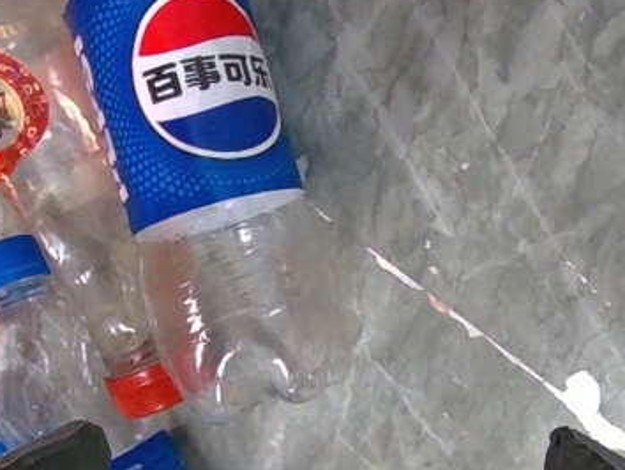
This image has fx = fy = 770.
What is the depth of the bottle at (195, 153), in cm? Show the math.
Physical size ≈ 5.4 cm
Edges: (119, 176), (283, 128)
Apparent size = √((283 − 119)² + (176 − 128)²) = 171 px
Distance from the camera = focal length × physical size ÷ apparent size = 770 × 5.4 ÷ 171 = 24.3 cm
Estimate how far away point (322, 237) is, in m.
0.277
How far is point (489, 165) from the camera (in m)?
0.249
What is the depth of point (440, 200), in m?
0.258
